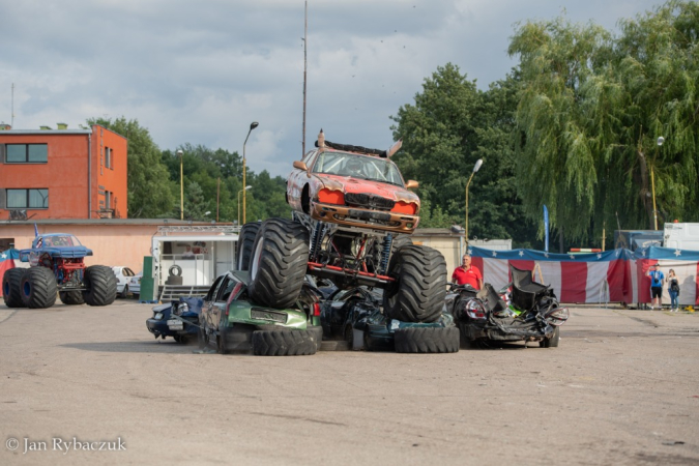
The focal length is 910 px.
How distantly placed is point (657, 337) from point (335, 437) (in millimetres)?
13323

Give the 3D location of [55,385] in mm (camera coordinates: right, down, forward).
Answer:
(-3355, 1742, 10414)

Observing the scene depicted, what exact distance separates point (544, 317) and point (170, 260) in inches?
895

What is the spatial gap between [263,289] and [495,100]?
210 feet

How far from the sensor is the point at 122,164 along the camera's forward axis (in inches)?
2717

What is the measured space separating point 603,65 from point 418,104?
36.4 m

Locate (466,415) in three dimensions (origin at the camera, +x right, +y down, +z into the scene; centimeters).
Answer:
(106, 165, 825)

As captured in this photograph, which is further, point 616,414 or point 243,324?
point 243,324

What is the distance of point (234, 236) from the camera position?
34.9 m

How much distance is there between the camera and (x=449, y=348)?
14586mm

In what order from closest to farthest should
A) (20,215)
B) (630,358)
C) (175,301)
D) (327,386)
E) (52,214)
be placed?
(327,386) < (630,358) < (175,301) < (20,215) < (52,214)

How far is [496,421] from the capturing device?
7934 millimetres

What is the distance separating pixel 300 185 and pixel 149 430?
814cm

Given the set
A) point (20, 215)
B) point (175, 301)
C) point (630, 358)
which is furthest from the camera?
point (20, 215)

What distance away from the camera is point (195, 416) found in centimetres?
816

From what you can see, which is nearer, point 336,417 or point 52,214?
point 336,417

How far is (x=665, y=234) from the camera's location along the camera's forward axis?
33.5m

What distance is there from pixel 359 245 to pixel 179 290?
2057cm

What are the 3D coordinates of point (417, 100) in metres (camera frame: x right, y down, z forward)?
(5.82, -11.25, 77.81)

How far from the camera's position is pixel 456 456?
21.5 feet

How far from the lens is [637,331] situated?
2059cm

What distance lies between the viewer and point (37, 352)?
1495 cm

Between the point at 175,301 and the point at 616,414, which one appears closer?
the point at 616,414
